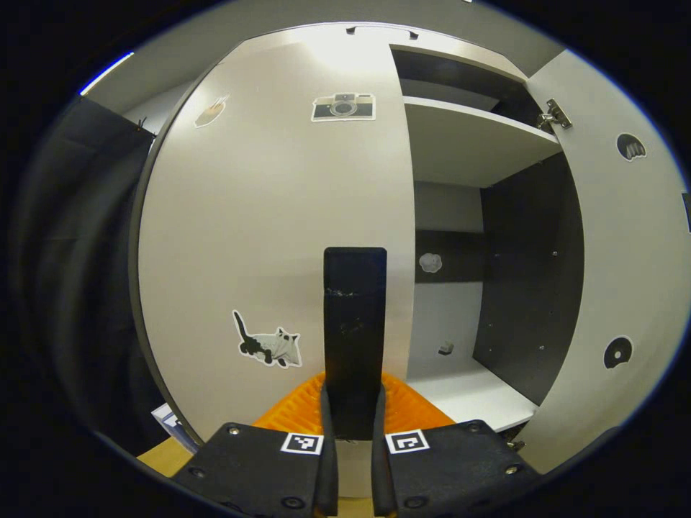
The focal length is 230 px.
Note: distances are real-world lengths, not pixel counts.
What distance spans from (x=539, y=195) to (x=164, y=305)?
1.821 feet

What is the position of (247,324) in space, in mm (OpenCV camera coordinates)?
(-83, 63, 175)

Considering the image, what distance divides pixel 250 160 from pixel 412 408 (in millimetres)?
235

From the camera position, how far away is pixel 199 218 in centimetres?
17.6

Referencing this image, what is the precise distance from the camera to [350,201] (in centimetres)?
17.1

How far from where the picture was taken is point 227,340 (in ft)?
0.58

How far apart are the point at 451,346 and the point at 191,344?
0.51 m

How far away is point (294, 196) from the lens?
0.566ft

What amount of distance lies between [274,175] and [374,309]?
14.3 cm

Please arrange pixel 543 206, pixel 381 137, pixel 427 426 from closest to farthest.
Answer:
pixel 427 426, pixel 381 137, pixel 543 206

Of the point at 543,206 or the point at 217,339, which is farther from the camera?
the point at 543,206

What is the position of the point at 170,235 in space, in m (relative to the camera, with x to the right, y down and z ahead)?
(-0.174, -0.027, 0.179)

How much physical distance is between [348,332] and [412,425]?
0.213 feet

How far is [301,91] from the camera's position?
6.73 inches

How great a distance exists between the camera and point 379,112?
16.9cm

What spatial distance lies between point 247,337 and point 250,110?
0.818 ft

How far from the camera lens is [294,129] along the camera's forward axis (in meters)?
0.17

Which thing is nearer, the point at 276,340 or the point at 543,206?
the point at 276,340

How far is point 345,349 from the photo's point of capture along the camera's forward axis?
0.11 metres

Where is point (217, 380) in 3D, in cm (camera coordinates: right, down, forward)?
(-13.4, 14.2, 18.1)

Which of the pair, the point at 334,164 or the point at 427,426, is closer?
the point at 427,426

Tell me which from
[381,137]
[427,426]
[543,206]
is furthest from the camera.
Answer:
[543,206]

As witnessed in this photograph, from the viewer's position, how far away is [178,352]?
0.604ft
